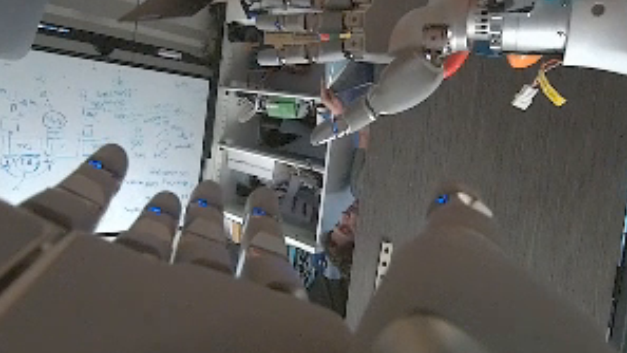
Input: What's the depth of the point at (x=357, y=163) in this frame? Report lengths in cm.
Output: 221.8 centimeters
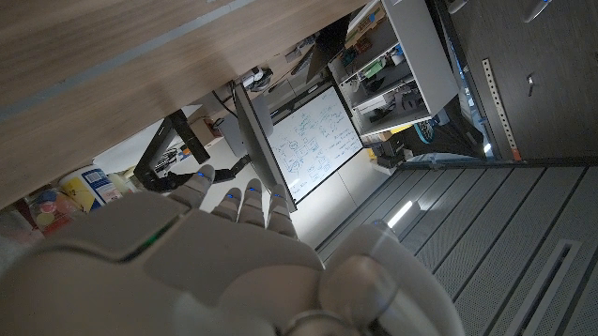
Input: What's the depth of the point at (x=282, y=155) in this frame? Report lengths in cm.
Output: 215.1 centimeters
